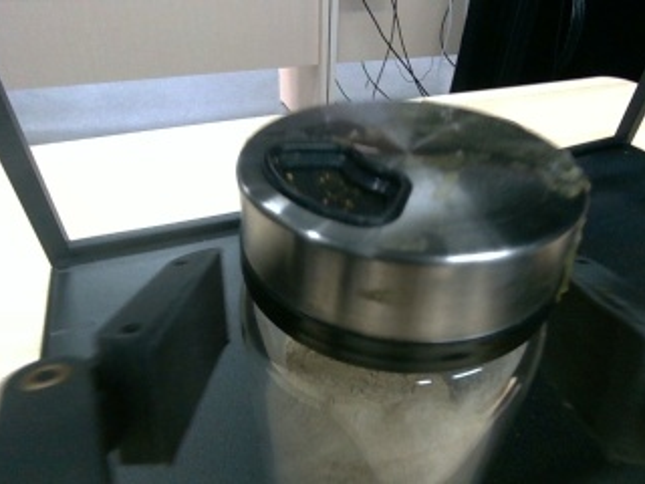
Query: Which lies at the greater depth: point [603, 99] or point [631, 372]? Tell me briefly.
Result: Between point [603, 99] and point [631, 372], the one lying at greater depth is point [603, 99].
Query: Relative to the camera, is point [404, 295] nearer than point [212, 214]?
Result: yes
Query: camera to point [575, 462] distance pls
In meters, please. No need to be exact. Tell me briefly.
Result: Point [575, 462] has a depth from the camera of 0.18 m.
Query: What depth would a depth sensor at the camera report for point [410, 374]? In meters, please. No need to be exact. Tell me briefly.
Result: Point [410, 374] lies at roughly 0.07 m from the camera.
